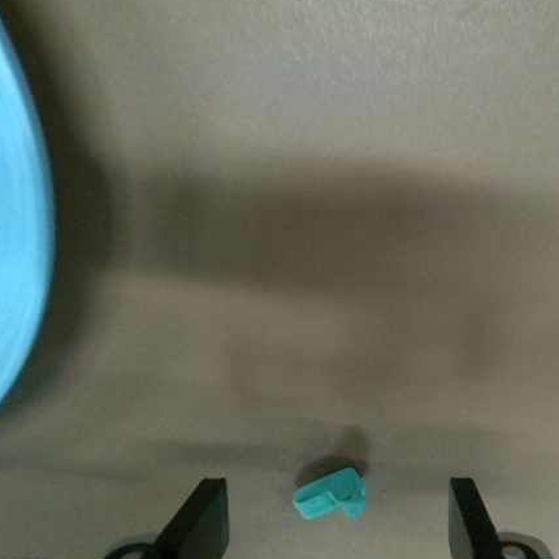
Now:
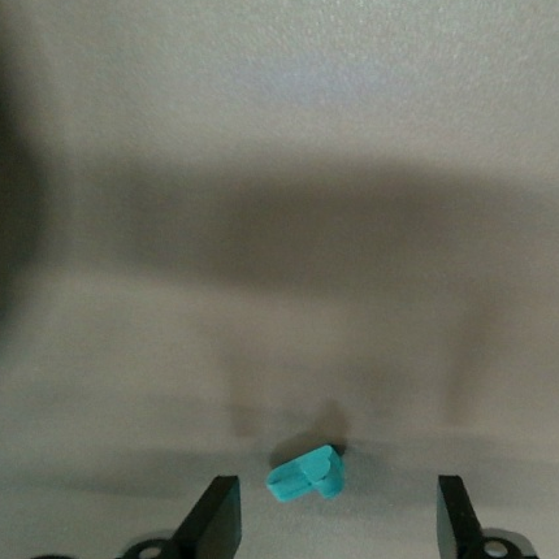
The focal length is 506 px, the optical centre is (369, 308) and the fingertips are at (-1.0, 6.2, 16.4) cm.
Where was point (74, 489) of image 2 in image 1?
[112, 479]
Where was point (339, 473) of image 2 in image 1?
[361, 493]
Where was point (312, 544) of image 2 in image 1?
[331, 557]
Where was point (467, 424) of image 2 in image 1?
[476, 425]
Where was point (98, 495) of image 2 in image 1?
[131, 486]
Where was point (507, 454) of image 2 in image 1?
[516, 455]
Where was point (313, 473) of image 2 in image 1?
[337, 494]
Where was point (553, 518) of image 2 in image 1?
out of view
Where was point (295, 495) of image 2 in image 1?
[319, 513]
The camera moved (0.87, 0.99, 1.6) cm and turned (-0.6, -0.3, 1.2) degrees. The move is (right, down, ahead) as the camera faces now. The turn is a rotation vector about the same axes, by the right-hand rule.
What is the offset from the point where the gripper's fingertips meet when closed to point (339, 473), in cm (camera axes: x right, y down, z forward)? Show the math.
In image 1: (361, 493)
Lens distortion: small
Corrected for the turn = (361, 493) rotated by (0.6, 0.3, -1.2) degrees = (367, 487)
Disparity in x = 367 - 339 = 28 px
Pixels from centre = 367 - 369 = -2 px
Depth = (focal length * move right - pixels from centre * move ahead) / disparity = (506 * 0.87 - (-2) * 1.6) / 28 = (440.22 - (-3.2)) / 28 = 443.42 / 28 = 15.8 cm
Right of the camera = (x - centre x) * depth / focal length = (339 - 369) * 15.8 / 506 = -0.9 cm
Down from the camera = (y - centre y) * depth / focal length = (473 - 308) * 15.8 / 506 = 5.2 cm
From the fingertips = (right, down, depth) - fingertips = (-0.9, 5.2, 15.8) - (-1.0, 6.2, 16.4) = (0.1, -1.0, -0.6) cm
Between the fingers? maybe
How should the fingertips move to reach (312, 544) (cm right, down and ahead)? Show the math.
In image 1: (331, 557)
Lens distortion: small
Corrected for the turn = (331, 557) rotated by (0.6, 0.3, -1.2) degrees = (339, 551)
Disparity in x = 339 - 312 = 27 px
Pixels from centre = 339 - 369 = -30 px
Depth = (focal length * move right - pixels from centre * move ahead) / disparity = (506 * 0.87 - (-30) * 1.6) / 27 = (440.22 - (-48)) / 27 = 488.22 / 27 = 18.1 cm
Right of the camera = (x - centre x) * depth / focal length = (312 - 369) * 18.1 / 506 = -2.0 cm
Down from the camera = (y - centre y) * depth / focal length = (544 - 308) * 18.1 / 506 = 8.4 cm
From the fingertips = (right, down, depth) - fingertips = (-2.0, 8.4, 18.1) - (-1.0, 6.2, 16.4) = (-1.0, 2.2, 1.7) cm
Between the fingers? no
